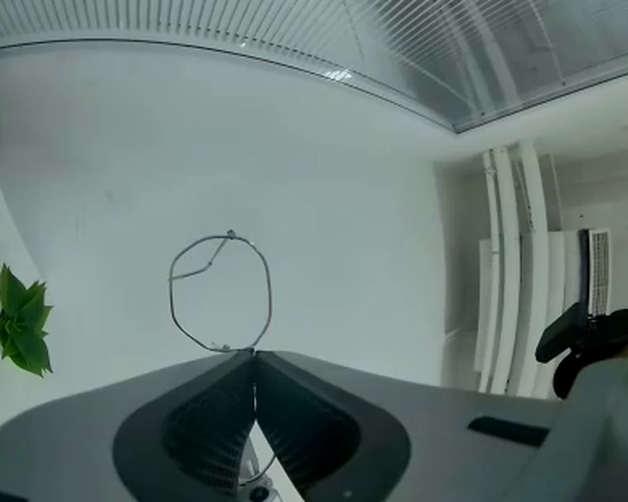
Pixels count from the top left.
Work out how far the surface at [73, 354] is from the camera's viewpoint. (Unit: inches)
16.4

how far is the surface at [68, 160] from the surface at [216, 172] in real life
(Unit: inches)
16.4

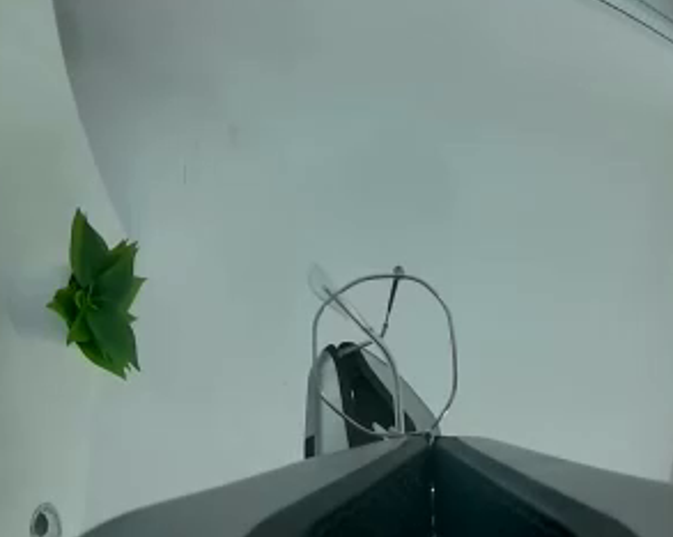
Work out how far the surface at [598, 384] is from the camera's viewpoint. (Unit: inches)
28.6

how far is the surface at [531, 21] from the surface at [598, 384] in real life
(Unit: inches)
35.8

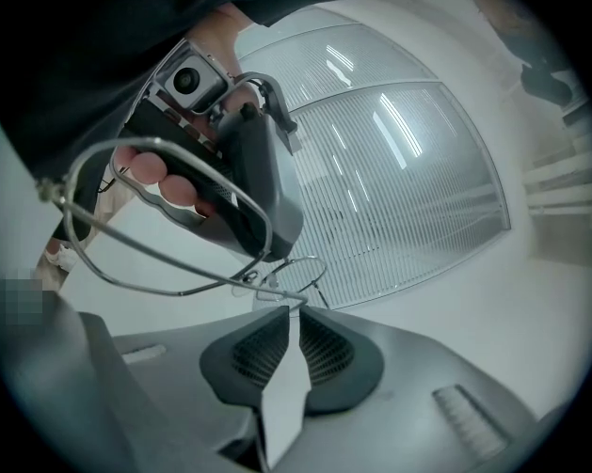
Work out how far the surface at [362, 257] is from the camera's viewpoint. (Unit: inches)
24.0

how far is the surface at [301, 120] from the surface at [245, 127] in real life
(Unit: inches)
29.9

